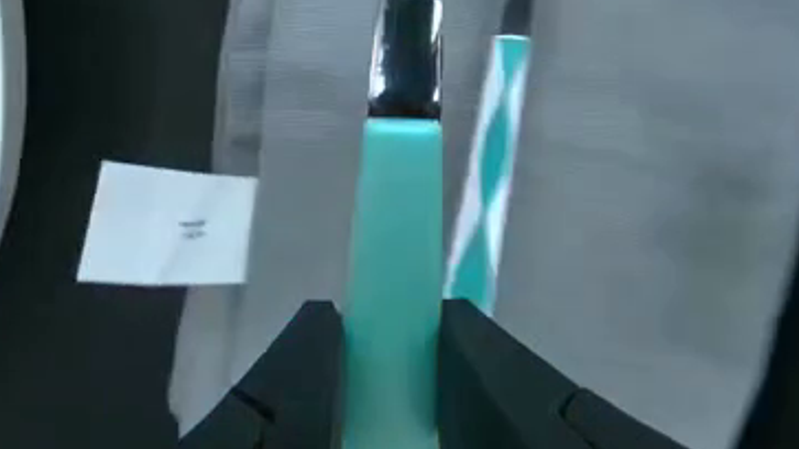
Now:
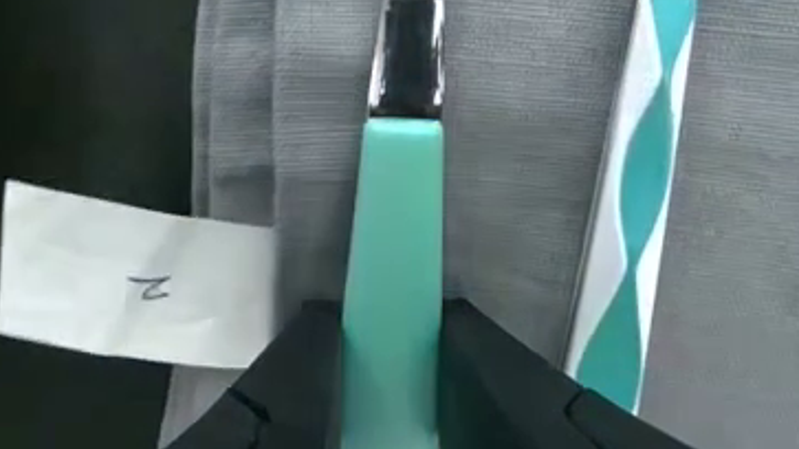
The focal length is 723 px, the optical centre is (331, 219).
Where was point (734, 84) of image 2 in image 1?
[552, 98]
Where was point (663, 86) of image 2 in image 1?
[502, 95]
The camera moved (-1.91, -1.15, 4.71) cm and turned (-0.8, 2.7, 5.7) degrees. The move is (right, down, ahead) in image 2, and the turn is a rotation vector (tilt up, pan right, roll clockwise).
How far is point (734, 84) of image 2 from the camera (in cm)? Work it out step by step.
Same point in image 1: (552, 98)
Lens distortion: small
Without the rotation = (552, 98) rotated by (0.8, -2.7, -5.7) degrees = (502, 70)
Disparity in x = 502 - 734 = -232 px
Pixels from centre = 502 - 331 = 171 px
Depth = (focal length * move right - pixels from centre * move ahead) / disparity = (723 * (-1.91) - 171 * 4.71) / (-232) = (-1380.93 - 805.41) / (-232) = -2186.34 / (-232) = 9.4 cm
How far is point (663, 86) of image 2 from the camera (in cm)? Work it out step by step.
Same point in image 1: (502, 95)
Lens distortion: small
Without the rotation = (502, 95) rotated by (0.8, -2.7, -5.7) degrees = (453, 71)
Disparity in x = 453 - 663 = -210 px
Pixels from centre = 453 - 331 = 122 px
Depth = (focal length * move right - pixels from centre * move ahead) / disparity = (723 * (-1.91) - 122 * 4.71) / (-210) = (-1380.93 - 574.62) / (-210) = -1955.55 / (-210) = 9.3 cm
